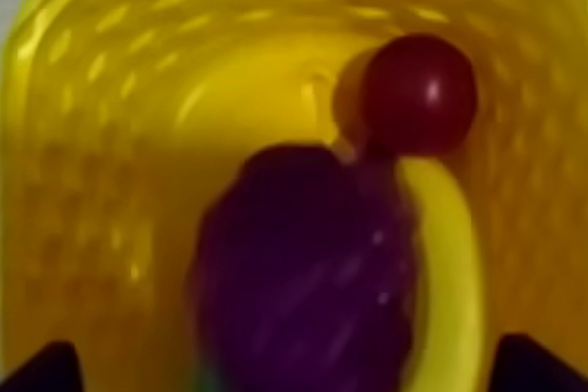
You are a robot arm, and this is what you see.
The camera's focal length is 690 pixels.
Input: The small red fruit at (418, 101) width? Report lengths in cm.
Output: 4.6
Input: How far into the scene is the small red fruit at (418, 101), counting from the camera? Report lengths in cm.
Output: 26.2
